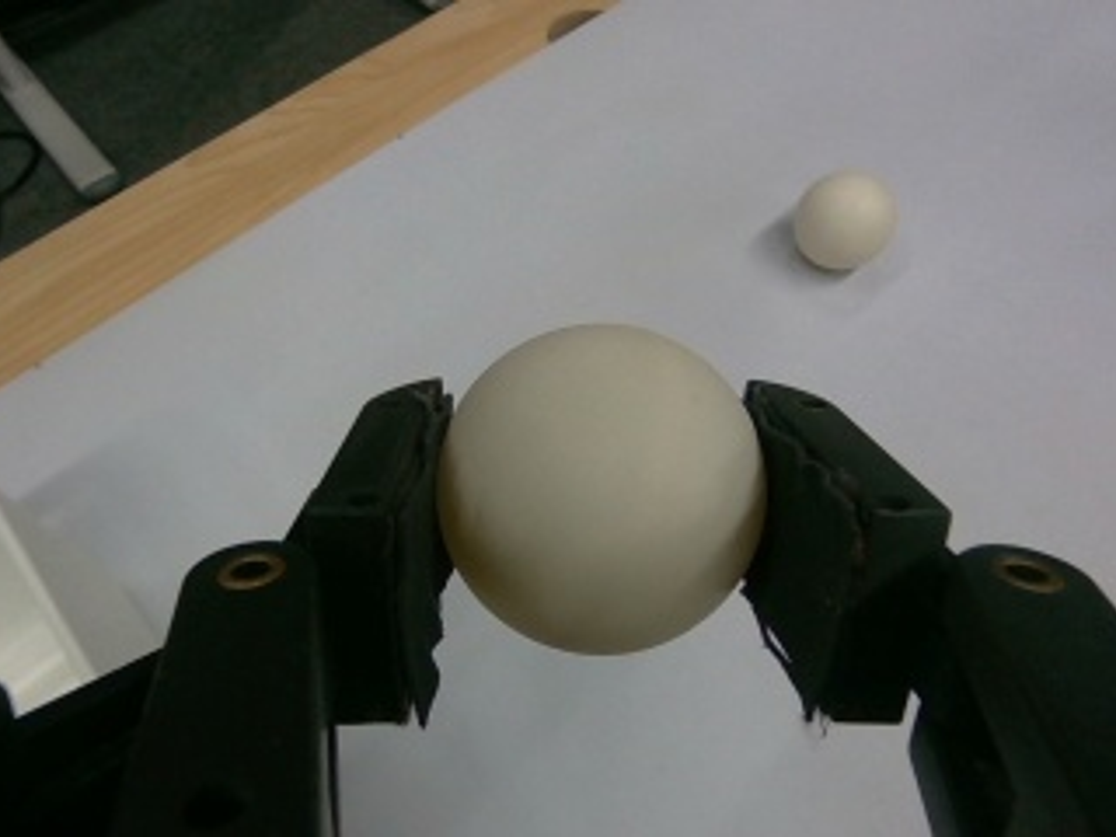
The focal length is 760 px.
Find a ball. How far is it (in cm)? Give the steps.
Position in the image: (849, 207)
Edges: (810, 186), (877, 253)
Span in the image = √((877 − 810)² + (253 − 186)²) = 95 px
Physical span ≈ 3.8 cm
Distance = focal length × physical span ÷ span in the image = 760 × 3.8 ÷ 95 = 30.4 cm
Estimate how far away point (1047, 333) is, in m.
0.306
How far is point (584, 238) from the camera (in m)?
0.343
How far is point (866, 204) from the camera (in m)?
0.299
